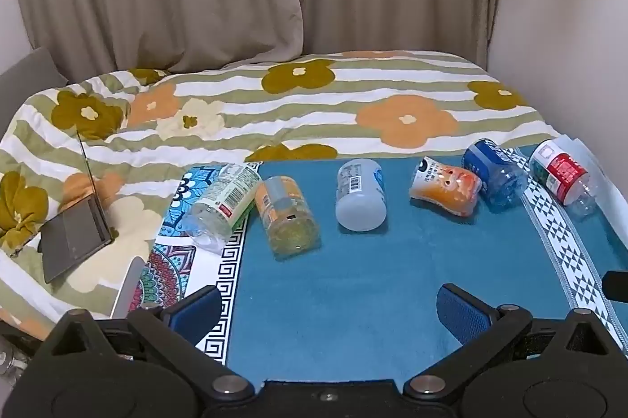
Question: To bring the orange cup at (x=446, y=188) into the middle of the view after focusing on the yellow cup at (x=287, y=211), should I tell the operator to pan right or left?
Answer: right

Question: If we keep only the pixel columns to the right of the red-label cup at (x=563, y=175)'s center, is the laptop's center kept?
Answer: no

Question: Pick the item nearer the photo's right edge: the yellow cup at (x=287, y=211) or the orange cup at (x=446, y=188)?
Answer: the orange cup

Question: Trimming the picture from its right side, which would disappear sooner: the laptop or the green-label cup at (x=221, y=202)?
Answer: the green-label cup

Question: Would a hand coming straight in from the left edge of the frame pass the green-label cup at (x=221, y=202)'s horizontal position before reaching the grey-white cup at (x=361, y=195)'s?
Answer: yes

